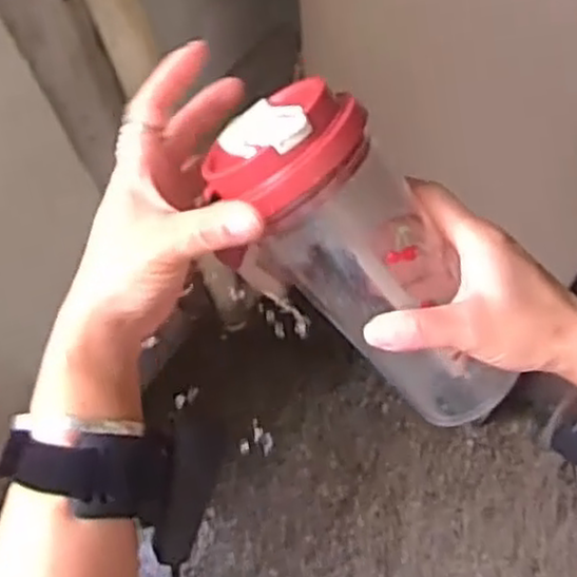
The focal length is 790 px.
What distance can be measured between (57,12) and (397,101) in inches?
15.42

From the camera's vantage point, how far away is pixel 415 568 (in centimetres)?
142.7

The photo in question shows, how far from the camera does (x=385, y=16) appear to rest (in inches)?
25.25

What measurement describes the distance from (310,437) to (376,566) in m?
0.25

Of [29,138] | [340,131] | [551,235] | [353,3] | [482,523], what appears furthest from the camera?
[482,523]

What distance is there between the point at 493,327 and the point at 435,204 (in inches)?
2.86

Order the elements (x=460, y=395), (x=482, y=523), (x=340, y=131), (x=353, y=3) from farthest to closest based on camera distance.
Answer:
1. (x=482, y=523)
2. (x=353, y=3)
3. (x=460, y=395)
4. (x=340, y=131)

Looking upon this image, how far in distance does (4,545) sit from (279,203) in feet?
0.63

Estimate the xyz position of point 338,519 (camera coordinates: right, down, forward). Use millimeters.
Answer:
(91, 413, 1464)

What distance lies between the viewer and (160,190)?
372 mm

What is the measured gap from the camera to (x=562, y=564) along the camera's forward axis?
1437 millimetres

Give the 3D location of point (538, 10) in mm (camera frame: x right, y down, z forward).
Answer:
(192, -214, 578)

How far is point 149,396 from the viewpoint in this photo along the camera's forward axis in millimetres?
1544

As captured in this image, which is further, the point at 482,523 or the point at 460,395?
the point at 482,523

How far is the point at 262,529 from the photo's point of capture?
146.3cm

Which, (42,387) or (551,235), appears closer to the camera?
(42,387)

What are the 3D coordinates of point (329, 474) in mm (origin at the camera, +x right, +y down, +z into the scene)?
(77, 340, 1491)

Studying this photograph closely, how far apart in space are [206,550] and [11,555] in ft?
3.73

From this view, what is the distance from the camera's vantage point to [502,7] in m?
0.59

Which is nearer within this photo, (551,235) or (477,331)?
(477,331)

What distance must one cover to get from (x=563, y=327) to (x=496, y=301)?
3.5 cm

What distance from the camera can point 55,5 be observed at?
822mm

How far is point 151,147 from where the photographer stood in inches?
14.93
